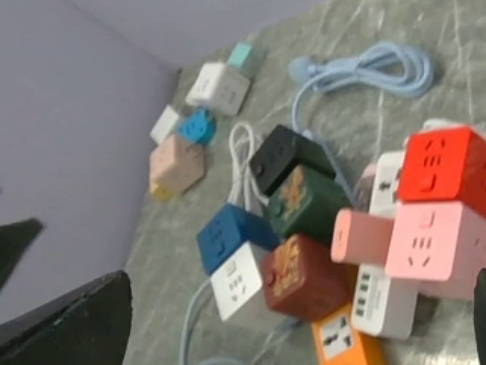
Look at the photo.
Suppose the red cube at column 453, row 168 were carried across to the other side of the gripper. Would the gripper then be to the left of it, as the camera sees it?
no
Which side should I shove the white strip socket from, right or left, so it slides out of the frame across the closer side edge?
left
Going from the bottom of the image toward the top, which do you get to later: the pink cube at column 444, row 243 or the white strip socket?
the pink cube
If you index the photo as a matrix with rows counted from the top, does the pink cube at column 444, row 243 sit in a later row than the red cube at column 453, row 168?
yes
